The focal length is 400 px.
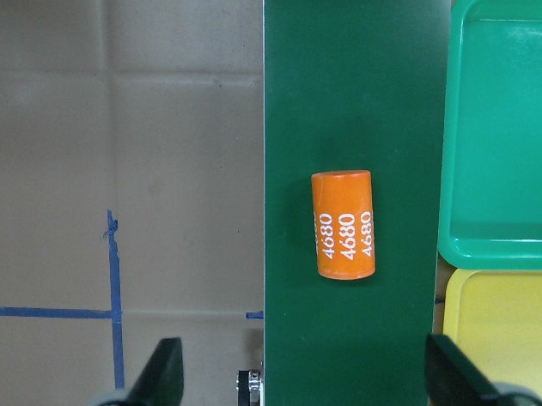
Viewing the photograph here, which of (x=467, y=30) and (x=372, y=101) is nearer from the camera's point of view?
(x=372, y=101)

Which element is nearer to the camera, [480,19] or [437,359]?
[437,359]

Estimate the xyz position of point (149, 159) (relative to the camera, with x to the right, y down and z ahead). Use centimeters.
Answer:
(-12.3, -4.4, 40.3)

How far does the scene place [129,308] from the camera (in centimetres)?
42.5

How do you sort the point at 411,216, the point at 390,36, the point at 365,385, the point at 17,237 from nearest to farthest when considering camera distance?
the point at 390,36, the point at 411,216, the point at 365,385, the point at 17,237

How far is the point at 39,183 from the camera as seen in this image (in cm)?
40.7

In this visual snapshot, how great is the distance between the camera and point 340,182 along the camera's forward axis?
30.7 cm

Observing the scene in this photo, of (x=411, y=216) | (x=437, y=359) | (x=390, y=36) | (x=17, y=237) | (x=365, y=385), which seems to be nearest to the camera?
(x=437, y=359)

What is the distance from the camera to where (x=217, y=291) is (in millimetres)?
422

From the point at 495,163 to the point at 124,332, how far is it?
423 millimetres

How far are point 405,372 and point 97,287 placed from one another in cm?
31.7

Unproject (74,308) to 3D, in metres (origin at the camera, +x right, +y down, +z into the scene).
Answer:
(-0.209, 0.113, 0.426)

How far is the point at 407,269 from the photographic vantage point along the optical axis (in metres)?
0.34

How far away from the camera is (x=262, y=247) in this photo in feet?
1.36

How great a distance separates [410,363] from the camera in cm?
35.6

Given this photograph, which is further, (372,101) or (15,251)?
(15,251)

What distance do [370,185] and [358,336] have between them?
0.14m

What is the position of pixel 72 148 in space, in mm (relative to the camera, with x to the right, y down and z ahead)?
(-200, -54, 402)

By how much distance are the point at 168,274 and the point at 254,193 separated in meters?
0.12

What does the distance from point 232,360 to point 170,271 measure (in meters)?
0.12

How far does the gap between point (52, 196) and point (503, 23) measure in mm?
478

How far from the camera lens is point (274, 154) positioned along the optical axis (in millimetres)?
328

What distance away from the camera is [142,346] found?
432mm
